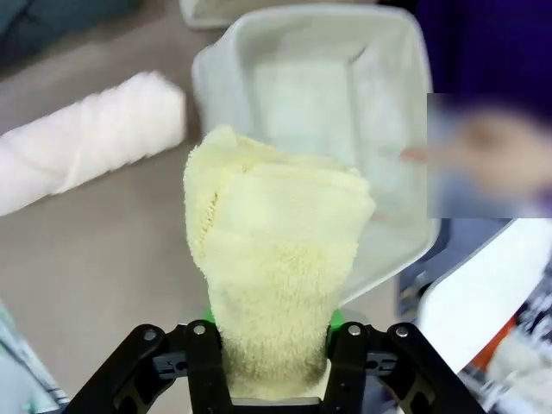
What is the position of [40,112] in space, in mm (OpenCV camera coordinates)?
(-245, -105, 245)

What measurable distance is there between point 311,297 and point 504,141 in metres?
0.281

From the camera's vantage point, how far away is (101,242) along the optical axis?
30.8 centimetres

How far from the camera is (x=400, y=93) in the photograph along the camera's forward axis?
33.1 cm

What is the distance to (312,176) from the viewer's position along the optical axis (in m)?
0.104

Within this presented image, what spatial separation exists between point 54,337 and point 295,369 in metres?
0.356

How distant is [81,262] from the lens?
0.301 m

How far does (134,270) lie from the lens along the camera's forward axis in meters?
0.332

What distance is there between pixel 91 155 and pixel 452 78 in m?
0.563

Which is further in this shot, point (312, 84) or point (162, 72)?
point (312, 84)

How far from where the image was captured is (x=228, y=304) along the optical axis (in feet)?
0.358

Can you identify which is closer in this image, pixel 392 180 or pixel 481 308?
pixel 392 180

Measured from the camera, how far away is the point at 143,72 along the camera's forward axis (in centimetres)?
28.3

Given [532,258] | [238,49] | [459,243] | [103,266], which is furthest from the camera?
[459,243]

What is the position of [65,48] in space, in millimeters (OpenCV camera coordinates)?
(-220, -172, 238)

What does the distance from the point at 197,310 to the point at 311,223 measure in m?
0.322

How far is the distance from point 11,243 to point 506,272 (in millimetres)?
1337

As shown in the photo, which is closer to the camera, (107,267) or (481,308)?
(107,267)

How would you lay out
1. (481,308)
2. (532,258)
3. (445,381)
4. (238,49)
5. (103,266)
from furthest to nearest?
1. (532,258)
2. (481,308)
3. (103,266)
4. (238,49)
5. (445,381)

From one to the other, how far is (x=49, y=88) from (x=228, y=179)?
0.943ft

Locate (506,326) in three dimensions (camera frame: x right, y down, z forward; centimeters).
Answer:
(128.7, 63.5, 132.0)

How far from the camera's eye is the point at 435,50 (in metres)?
0.465

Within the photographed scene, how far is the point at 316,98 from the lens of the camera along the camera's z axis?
0.375 m
